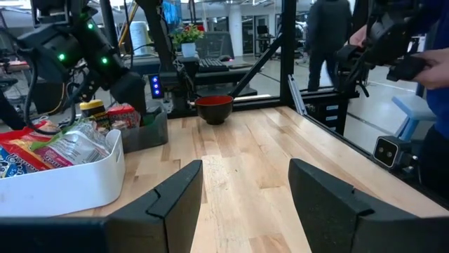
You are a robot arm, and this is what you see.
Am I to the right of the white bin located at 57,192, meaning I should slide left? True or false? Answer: true
